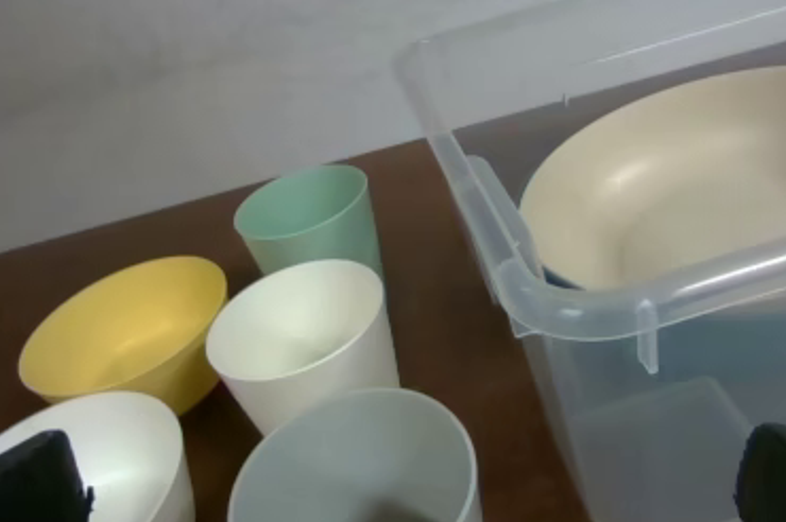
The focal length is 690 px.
[request] Which is the closer of the mint cup seen at <315, 198> and the yellow bowl seen at <115, 340> to the gripper's fingertips?
[reply] The mint cup.
[request] Which horizontal direction in the frame leads the mint cup seen at <315, 198> to the white bowl seen at <122, 425>?
[reply] Left.
[request] The mint cup seen at <315, 198> is the goal: which vertical direction on screen gets the white bowl seen at <122, 425> there?
[reply] Up.
